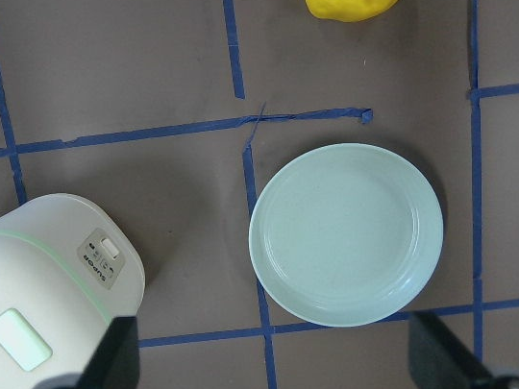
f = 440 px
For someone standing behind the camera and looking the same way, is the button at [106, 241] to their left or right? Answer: Left.
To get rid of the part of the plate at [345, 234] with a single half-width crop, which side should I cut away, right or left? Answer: Right.
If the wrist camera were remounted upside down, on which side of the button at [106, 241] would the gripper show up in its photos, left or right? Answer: Left.
